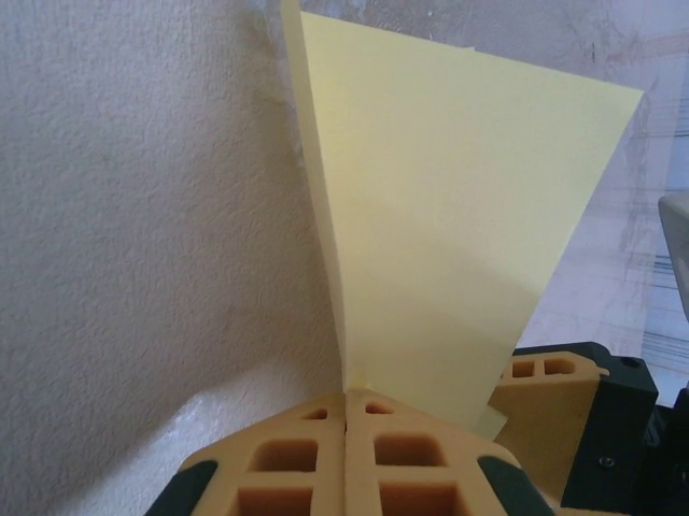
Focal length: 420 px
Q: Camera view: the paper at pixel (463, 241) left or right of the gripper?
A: That's right.
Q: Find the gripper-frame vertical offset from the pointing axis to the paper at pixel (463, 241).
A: The gripper should go 2.3 centimetres up.
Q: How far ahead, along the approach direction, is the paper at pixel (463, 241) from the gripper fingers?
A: 4.0 centimetres in the pointing direction.
